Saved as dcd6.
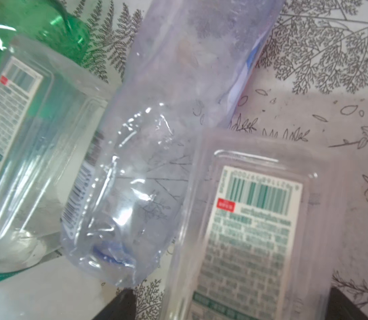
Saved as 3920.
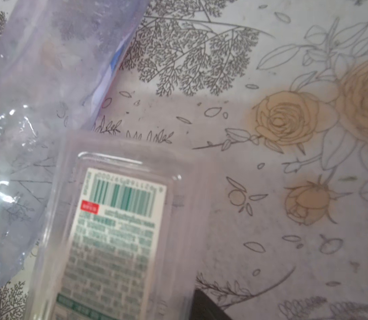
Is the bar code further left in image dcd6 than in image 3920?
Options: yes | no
no
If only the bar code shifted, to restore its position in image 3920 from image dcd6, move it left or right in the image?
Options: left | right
left
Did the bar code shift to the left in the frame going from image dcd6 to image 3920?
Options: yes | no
yes
